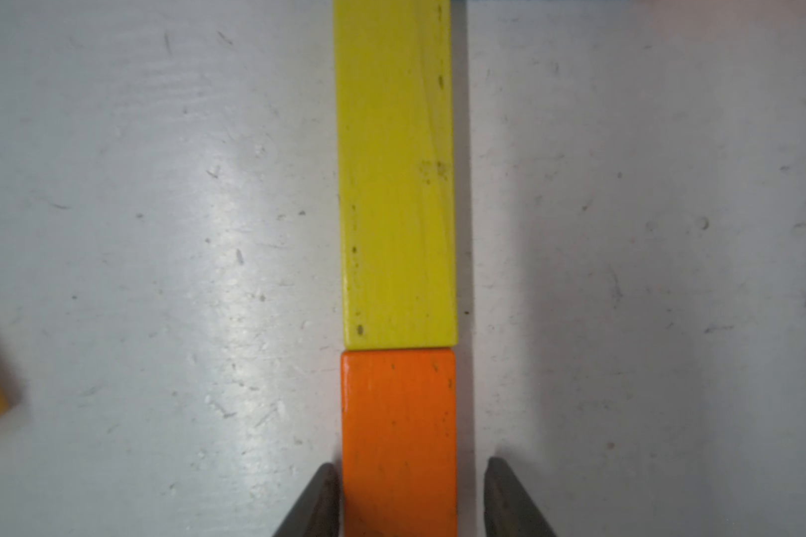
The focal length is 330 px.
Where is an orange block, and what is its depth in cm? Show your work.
Pixel: (397, 420)
Opposite edges: (342, 464), (456, 463)
Size in the image = √((456 − 342)² + (464 − 463)²) = 114 px
Actual size ≈ 2.8 cm
Distance = focal length × actual size / size in the image = 330 × 2.8 / 114 = 8.1 cm
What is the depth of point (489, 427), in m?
0.10
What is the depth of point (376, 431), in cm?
8.3
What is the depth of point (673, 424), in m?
0.10
